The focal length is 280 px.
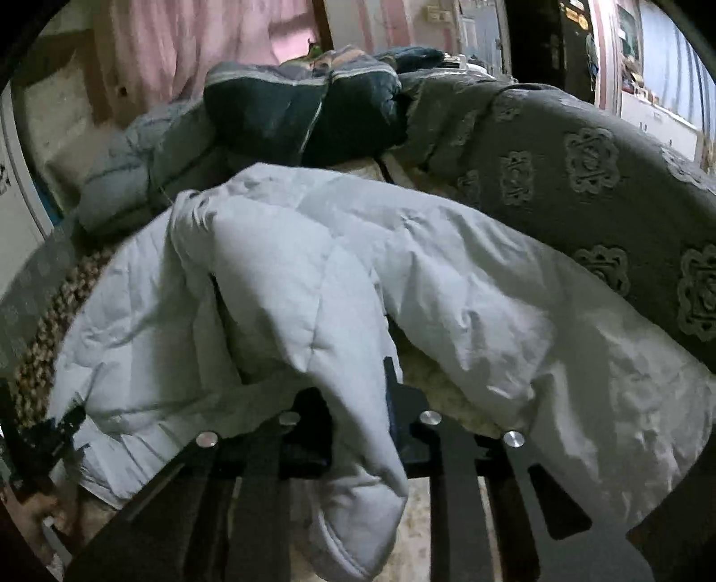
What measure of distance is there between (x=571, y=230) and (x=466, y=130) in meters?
0.27

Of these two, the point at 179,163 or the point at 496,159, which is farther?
the point at 179,163

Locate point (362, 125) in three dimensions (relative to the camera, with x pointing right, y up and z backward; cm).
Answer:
(1.2, 44.9, -63.4)

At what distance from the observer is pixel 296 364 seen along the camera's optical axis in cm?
7.9

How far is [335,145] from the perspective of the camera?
663 mm

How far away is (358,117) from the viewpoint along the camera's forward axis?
0.62 metres

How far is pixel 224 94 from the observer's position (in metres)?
0.56

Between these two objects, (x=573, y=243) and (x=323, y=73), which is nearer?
(x=573, y=243)

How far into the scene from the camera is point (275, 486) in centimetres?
5.1

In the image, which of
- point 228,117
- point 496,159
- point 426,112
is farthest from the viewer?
point 228,117

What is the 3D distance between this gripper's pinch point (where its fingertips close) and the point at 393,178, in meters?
0.50

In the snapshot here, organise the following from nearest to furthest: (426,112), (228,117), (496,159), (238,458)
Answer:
1. (238,458)
2. (496,159)
3. (426,112)
4. (228,117)

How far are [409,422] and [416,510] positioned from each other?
142 mm

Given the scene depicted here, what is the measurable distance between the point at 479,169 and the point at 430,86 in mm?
293

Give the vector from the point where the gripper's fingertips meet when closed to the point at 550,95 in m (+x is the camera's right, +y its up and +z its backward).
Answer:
(0.251, 0.298, -0.092)

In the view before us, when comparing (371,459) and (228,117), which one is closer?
(371,459)

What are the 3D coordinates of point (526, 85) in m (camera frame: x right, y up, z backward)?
(0.250, 0.311, -0.263)

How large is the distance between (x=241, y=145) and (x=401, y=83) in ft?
1.59

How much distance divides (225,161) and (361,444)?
2.959 feet

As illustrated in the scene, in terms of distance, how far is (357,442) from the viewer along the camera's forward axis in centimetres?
6.9

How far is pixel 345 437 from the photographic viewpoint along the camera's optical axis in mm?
72

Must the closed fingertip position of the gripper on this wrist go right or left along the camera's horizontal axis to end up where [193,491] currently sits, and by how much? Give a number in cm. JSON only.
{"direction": "left", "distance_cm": 4.0}

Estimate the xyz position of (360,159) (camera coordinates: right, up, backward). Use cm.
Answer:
(0.9, 36.1, -67.7)

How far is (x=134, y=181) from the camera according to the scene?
691mm

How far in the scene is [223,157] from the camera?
71.4 centimetres

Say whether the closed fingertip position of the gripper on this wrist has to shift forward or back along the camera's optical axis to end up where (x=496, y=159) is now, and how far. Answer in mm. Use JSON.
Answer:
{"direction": "forward", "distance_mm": 193}

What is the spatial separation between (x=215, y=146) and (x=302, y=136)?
30.6 cm
